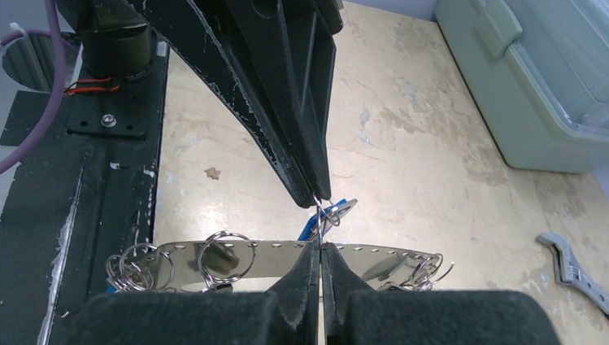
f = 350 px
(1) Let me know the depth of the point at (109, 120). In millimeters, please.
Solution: 363 mm.
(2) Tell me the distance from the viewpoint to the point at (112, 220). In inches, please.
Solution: 12.7 in.
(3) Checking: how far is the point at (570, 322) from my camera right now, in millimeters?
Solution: 407 mm.
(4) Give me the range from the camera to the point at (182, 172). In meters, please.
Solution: 0.371 m.
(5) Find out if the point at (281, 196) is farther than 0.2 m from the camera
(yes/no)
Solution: Yes.
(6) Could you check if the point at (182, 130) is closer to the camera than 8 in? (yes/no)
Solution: No.
